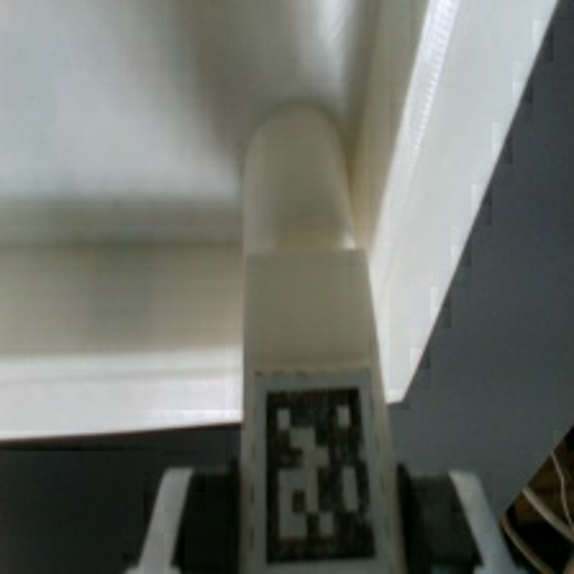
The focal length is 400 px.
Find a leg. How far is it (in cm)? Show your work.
Pixel: (303, 283)
Endpoints: (244, 340), (375, 340)
Apparent size = 375 - 244 = 131 px
Real size: about 2.7 cm
Depth = focal length * real size / apparent size = 400 * 2.7 / 131 = 8.2 cm
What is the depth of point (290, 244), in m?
0.108
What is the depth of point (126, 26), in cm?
10.5
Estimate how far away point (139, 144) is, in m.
0.122
